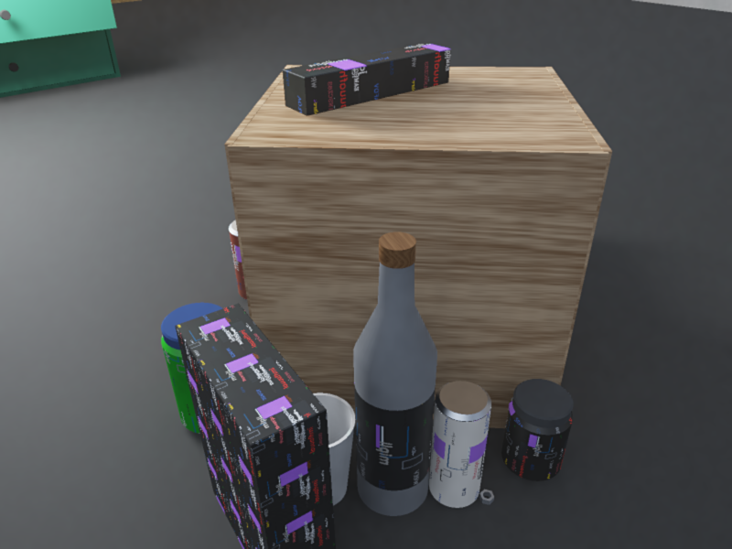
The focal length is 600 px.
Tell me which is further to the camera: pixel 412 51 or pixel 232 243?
pixel 232 243

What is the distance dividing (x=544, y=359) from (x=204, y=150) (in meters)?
1.104

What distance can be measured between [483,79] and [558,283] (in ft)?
0.931

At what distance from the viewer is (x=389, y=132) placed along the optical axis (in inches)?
22.42

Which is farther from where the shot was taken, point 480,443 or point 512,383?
point 512,383

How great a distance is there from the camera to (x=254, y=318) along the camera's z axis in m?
0.649

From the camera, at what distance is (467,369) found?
26.07 inches

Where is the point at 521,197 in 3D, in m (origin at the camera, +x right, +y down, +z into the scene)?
(0.142, -0.071, 0.546)

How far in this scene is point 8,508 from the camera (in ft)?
2.043

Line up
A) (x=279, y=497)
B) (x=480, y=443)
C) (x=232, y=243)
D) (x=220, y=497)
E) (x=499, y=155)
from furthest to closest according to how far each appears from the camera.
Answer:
(x=232, y=243), (x=220, y=497), (x=480, y=443), (x=499, y=155), (x=279, y=497)

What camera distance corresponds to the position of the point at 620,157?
1412 millimetres

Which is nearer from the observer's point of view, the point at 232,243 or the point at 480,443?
the point at 480,443

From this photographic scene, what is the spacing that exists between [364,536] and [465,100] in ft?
1.535

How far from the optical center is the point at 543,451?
0.611m

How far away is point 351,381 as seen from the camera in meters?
0.686

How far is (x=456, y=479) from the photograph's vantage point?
1.927 ft

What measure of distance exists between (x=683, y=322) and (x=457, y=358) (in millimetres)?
427

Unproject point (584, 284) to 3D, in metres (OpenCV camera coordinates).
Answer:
(0.352, 0.016, 0.963)

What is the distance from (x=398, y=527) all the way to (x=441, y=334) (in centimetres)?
20.0

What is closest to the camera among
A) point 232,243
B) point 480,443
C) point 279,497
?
point 279,497

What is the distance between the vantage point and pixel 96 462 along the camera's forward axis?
0.672m

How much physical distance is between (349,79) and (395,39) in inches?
82.81

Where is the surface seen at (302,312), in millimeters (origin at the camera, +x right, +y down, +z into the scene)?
(-68, 41, 638)
